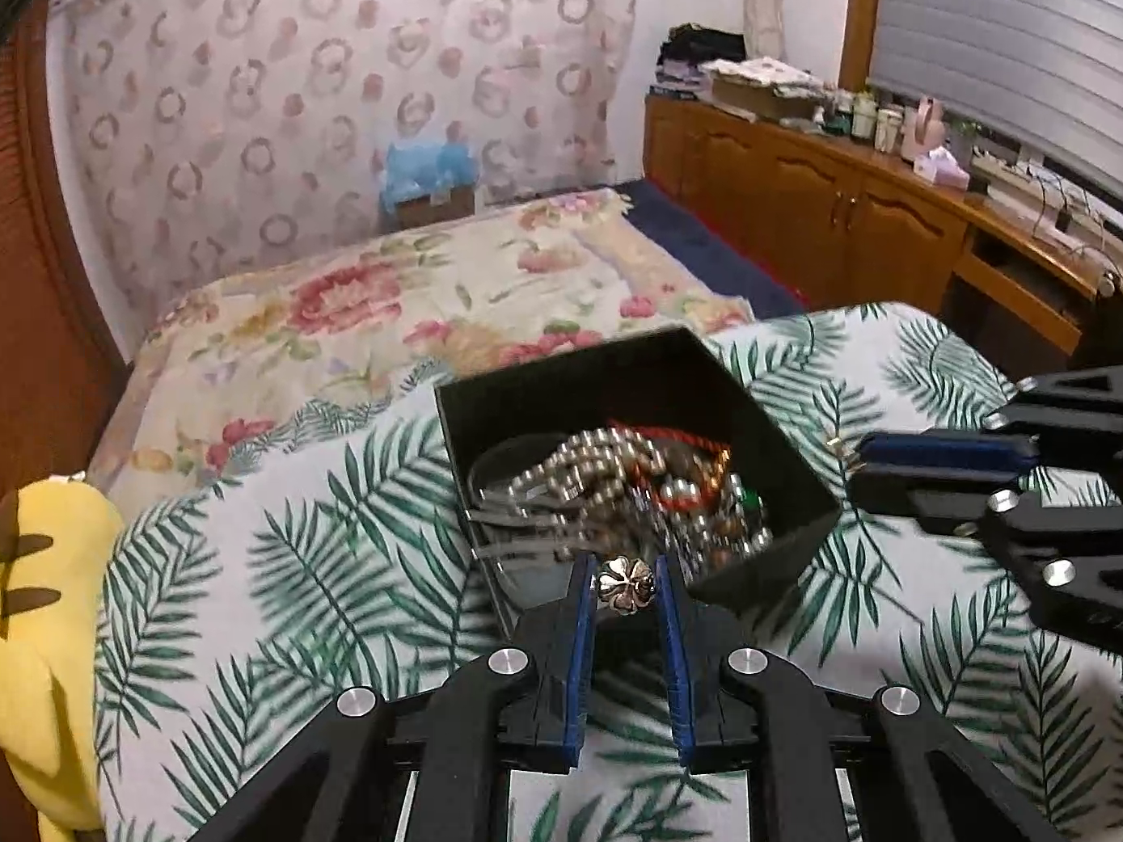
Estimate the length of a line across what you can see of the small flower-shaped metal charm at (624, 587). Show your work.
Real size ≈ 1.5 cm
Edge pixels: (624, 557), (624, 614)
Apparent size = 614 − 557 = 57 px
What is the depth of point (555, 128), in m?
1.714
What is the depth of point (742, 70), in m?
1.325
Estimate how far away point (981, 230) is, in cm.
94.1
